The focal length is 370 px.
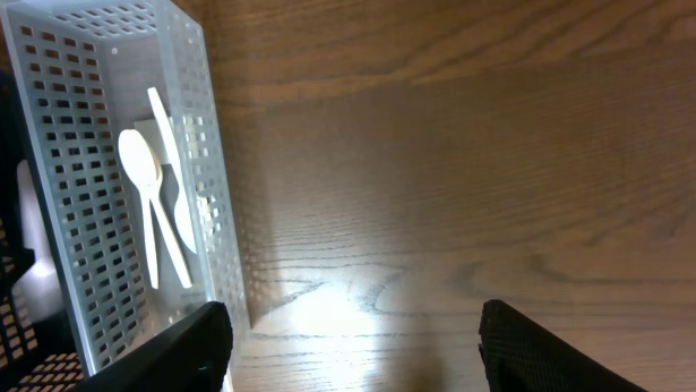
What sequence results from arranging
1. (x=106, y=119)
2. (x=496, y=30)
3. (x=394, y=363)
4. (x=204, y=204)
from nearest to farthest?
(x=204, y=204), (x=496, y=30), (x=106, y=119), (x=394, y=363)

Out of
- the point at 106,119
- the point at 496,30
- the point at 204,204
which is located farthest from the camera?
the point at 106,119

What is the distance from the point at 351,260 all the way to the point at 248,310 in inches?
4.95

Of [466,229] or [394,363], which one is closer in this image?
[466,229]

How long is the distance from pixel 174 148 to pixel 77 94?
0.296 ft

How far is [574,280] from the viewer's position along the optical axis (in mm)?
361

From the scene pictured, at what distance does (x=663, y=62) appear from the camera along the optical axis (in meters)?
0.322

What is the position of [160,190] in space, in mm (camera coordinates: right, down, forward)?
(-189, -5, 368)

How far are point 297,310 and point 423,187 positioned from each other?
0.185 metres

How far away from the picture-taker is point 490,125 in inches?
13.46

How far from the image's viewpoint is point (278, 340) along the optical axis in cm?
39.7

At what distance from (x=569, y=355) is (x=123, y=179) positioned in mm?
405

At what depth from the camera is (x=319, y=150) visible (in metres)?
0.358

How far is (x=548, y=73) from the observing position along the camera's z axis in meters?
0.330

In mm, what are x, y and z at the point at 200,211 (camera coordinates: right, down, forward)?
(-118, 12, 294)

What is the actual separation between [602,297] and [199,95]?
428mm

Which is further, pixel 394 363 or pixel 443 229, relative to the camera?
pixel 394 363

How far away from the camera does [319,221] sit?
0.370 metres

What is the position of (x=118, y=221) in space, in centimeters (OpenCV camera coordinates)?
(-22.5, 2.5, 35.8)

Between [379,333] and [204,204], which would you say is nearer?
[204,204]

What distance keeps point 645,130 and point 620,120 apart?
0.025 meters

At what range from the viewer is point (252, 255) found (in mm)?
382

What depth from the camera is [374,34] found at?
33.6 centimetres
